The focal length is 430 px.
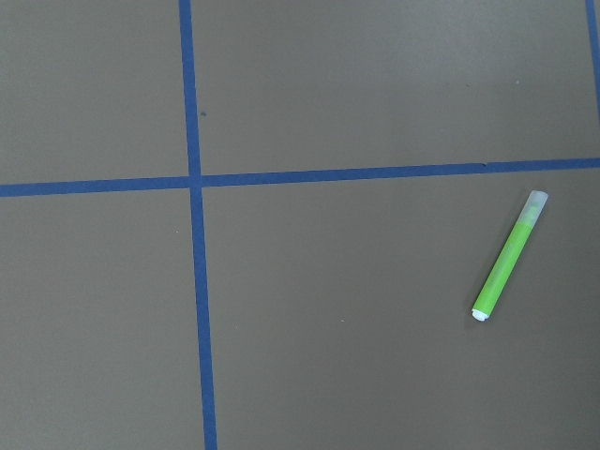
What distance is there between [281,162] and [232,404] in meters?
0.21

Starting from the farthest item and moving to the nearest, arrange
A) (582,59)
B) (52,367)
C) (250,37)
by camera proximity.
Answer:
(582,59) → (250,37) → (52,367)

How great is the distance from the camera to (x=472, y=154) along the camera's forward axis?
0.41m

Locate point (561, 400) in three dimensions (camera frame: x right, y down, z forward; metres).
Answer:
(0.246, 0.164, 0.408)

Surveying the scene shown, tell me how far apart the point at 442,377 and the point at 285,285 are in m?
0.17

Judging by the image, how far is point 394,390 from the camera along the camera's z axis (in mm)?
386

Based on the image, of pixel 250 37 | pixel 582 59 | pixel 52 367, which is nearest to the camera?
pixel 52 367

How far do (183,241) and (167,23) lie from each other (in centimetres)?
19.1

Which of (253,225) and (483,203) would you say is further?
(483,203)

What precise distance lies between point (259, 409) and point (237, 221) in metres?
0.16

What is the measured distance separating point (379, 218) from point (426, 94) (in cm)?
12.8

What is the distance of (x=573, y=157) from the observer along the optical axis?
0.43 meters

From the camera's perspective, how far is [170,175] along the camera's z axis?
373 millimetres

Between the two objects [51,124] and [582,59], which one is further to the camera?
[582,59]

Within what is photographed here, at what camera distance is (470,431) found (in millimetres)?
393

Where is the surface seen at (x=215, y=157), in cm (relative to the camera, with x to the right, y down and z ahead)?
(-7.4, -6.0, 37.9)

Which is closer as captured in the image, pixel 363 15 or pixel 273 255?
pixel 273 255

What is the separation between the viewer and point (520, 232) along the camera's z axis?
39.9 centimetres

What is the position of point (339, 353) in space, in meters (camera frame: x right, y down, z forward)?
(0.035, 0.112, 0.382)

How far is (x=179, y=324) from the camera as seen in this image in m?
0.36

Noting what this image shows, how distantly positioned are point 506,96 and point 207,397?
15.42 inches

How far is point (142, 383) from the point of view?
1.175ft

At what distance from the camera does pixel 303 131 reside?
1.283ft
